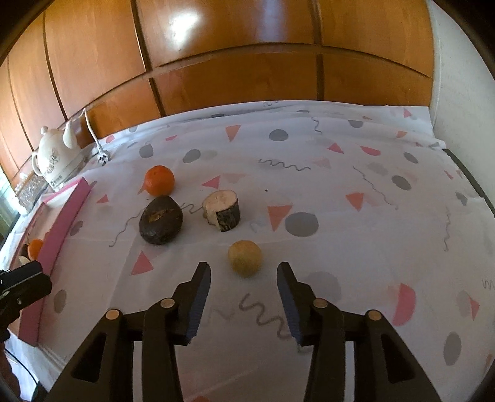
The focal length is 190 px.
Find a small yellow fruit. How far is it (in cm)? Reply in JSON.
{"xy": [245, 258], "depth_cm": 12.8}
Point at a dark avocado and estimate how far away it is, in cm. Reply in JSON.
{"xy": [161, 220], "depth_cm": 16.0}
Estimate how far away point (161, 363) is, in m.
0.043
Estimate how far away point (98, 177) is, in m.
0.287
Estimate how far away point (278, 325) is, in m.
0.107
